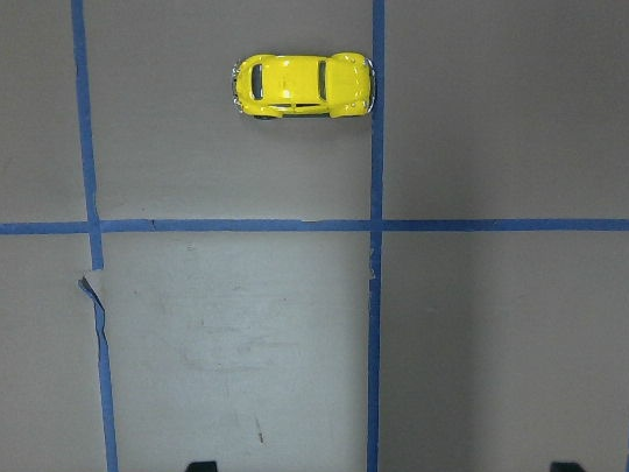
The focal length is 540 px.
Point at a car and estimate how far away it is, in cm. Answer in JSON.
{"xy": [276, 86], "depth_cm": 41.8}
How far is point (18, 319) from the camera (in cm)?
47.6
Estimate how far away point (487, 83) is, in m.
0.441
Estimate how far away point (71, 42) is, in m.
0.434
